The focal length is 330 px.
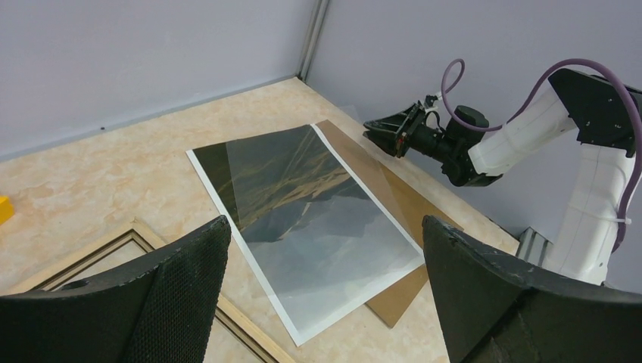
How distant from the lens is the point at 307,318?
0.46m

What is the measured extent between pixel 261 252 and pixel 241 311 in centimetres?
9.5

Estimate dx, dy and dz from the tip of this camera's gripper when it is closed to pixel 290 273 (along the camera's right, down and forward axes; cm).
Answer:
(-5.5, 12.1, 34.9)

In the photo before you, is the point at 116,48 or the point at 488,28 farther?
the point at 488,28

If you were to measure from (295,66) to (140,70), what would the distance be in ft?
1.49

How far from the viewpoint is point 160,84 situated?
0.65 m

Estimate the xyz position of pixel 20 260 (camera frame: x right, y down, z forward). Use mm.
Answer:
(-378, 98, 400)

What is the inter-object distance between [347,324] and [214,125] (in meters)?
0.47

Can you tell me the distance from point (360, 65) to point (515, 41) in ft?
1.19

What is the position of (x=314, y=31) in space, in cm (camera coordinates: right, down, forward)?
(-3.2, -40.7, 88.3)

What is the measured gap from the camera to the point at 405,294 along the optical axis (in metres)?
0.54

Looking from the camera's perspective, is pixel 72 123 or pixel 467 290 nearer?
pixel 467 290

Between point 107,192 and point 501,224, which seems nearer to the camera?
point 107,192

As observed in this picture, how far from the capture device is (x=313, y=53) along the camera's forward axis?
92.7 cm

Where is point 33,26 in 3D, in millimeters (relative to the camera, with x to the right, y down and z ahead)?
(-398, -210, 441)

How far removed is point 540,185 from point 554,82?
1.138 feet

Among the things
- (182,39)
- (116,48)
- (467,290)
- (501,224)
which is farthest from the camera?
(501,224)

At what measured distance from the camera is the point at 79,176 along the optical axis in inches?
19.83

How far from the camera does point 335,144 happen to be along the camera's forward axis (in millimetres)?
755

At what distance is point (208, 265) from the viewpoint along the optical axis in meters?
0.12

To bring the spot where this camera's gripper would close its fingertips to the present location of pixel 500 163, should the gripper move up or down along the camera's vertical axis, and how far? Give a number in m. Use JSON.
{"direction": "up", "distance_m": 0.050}

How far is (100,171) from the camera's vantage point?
1.710ft

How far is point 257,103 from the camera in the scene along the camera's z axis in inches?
30.75

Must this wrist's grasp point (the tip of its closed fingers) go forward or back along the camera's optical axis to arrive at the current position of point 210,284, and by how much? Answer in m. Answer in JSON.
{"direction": "back", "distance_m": 0.027}

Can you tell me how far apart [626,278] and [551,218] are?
0.18 metres

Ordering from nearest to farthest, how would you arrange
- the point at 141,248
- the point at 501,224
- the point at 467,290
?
the point at 467,290, the point at 141,248, the point at 501,224

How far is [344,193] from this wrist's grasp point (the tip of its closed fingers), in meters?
0.51
